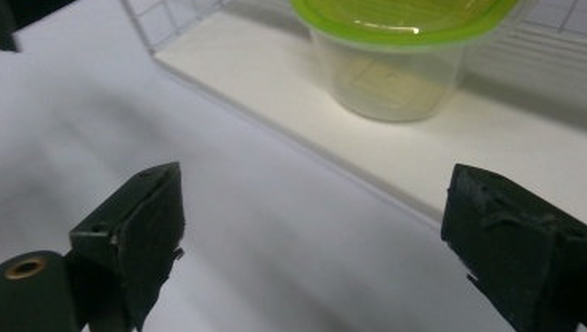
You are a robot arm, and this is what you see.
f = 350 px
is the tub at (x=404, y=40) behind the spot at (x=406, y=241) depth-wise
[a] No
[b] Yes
[a]
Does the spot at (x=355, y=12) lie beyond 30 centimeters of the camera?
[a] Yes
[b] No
[b]
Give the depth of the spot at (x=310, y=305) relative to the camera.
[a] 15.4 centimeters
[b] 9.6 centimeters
[a]
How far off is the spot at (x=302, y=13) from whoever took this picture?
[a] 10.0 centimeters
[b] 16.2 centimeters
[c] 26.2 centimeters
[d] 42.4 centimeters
[b]
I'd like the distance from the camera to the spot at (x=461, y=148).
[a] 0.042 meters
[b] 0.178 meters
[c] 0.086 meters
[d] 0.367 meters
[b]
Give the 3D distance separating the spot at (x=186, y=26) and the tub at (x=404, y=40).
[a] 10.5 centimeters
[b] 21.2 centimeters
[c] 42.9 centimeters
[b]
